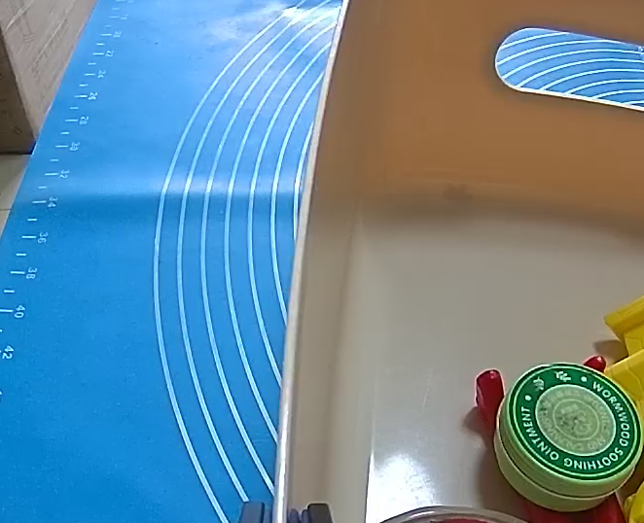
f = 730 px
farther object (pixel 45,379 | pixel 111,209): Pixel 111,209.
pixel 487,24 depth: 26cm.
pixel 398,154 ↔ pixel 464,436 distance: 12cm.
